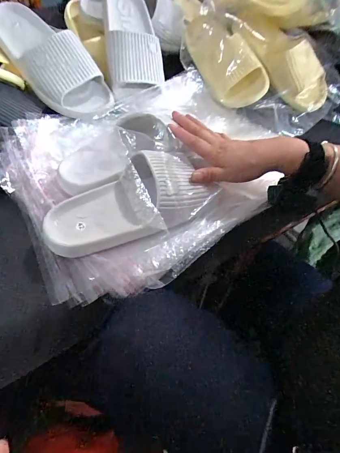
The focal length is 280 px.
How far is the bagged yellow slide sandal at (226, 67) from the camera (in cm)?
59.0
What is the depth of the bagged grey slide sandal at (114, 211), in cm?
38.6
